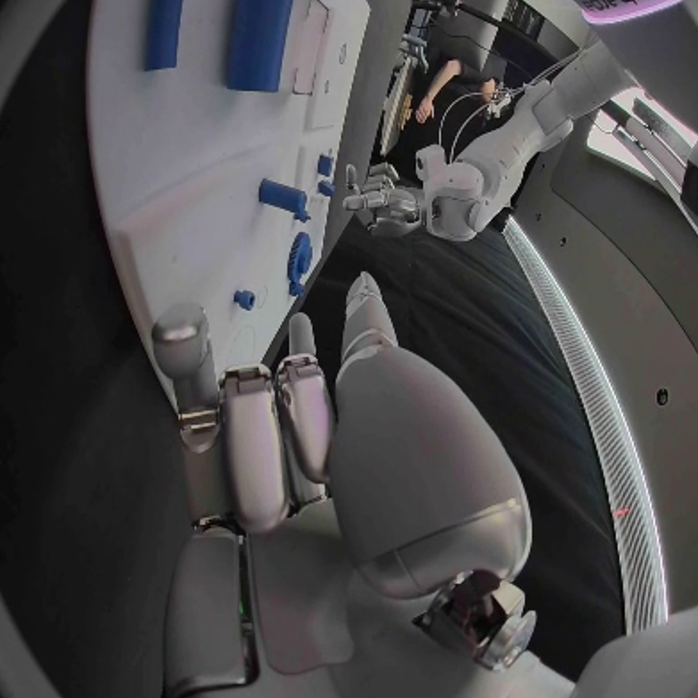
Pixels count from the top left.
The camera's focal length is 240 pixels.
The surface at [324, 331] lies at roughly 83.2 cm from the camera.
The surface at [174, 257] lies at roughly 10.9 cm from the camera.
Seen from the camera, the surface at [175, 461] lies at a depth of 15.9 cm.
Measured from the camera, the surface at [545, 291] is 191.0 cm away.
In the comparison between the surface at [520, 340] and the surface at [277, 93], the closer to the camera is the surface at [277, 93].
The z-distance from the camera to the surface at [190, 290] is 12.9 cm.
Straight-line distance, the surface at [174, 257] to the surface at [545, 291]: 279.0 cm.
